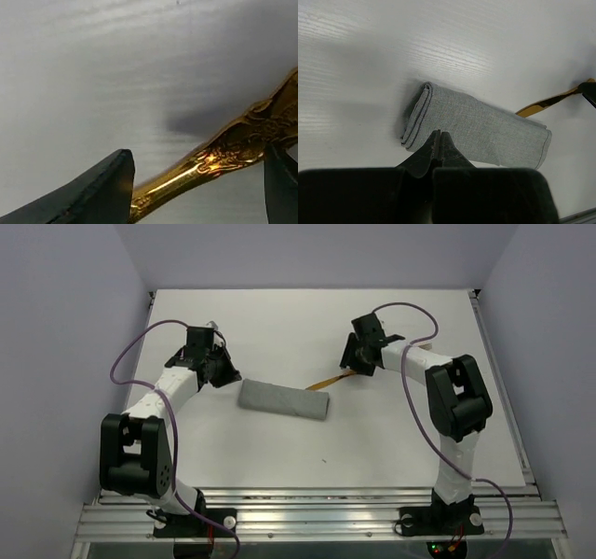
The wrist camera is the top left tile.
the golden utensil at pixel (296, 112) z-depth = 0.139 m
distance camera to pixel (38, 33) = 0.176 m
pixel (267, 52) distance from viewpoint = 0.140 m
range to pixel (204, 205) = 0.172 m
sensor-to-pixel (92, 44) distance = 0.167 m
measured distance pixel (185, 120) to the golden utensil at pixel (296, 112) = 0.043 m
measured depth of pixel (106, 86) = 0.172 m
pixel (267, 52) distance from pixel (38, 33) = 0.093 m
